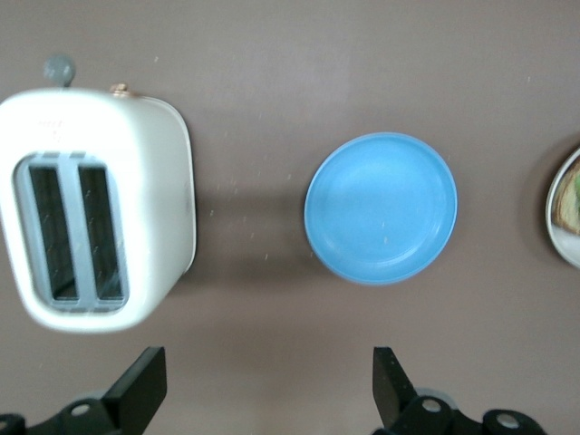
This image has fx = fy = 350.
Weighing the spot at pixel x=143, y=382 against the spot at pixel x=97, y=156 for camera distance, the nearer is the spot at pixel x=143, y=382.
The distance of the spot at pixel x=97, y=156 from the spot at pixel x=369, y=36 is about 0.333 m.
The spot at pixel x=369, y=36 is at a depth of 0.422 m.
